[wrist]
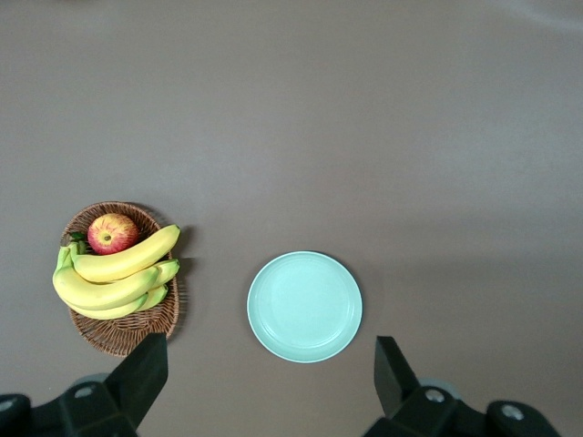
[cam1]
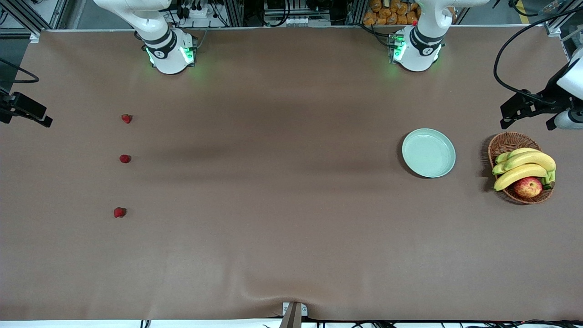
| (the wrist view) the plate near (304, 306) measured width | 20.1 cm |
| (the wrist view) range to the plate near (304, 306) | 62.8 cm |
